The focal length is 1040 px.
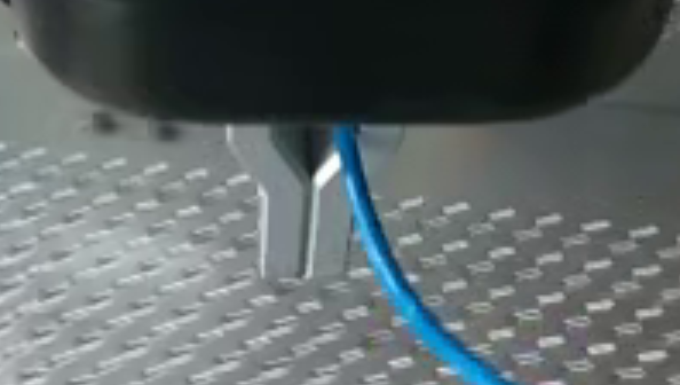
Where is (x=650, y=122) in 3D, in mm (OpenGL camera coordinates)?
(145, 33, -510)

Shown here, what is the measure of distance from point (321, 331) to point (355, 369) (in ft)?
0.075

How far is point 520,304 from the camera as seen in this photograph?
1.490 ft

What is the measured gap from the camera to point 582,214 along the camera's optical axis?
18.90 inches

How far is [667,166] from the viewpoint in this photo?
49.6cm

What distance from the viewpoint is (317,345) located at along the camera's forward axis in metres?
0.441

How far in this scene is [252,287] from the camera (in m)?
0.453

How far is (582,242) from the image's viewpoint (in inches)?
18.63

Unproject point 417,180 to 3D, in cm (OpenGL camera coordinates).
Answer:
(3.5, 0.6, -48.6)

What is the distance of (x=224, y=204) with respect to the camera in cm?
47.5

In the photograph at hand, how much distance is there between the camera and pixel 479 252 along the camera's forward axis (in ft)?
1.533

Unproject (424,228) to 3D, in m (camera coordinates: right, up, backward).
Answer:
(0.037, -0.016, -0.475)

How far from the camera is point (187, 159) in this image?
1.599 feet
